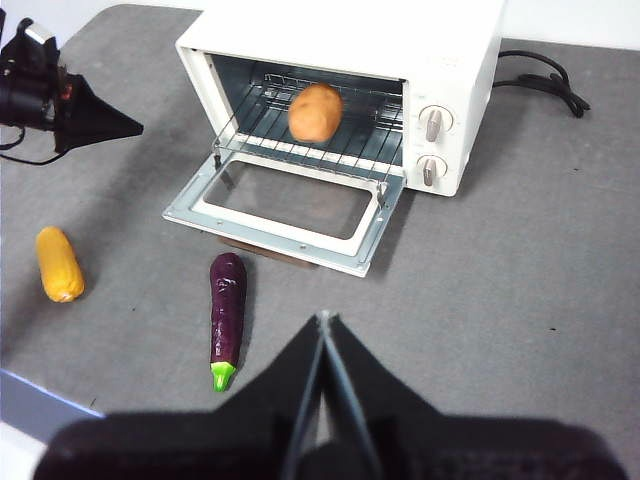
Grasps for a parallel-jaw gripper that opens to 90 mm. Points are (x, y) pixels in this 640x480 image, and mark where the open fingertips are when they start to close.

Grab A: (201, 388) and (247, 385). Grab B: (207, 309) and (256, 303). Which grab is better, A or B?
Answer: B

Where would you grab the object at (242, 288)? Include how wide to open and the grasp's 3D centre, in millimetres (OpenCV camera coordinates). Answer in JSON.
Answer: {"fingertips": [[208, 322], [253, 315]], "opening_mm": 56, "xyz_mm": [-118, 98, 552]}

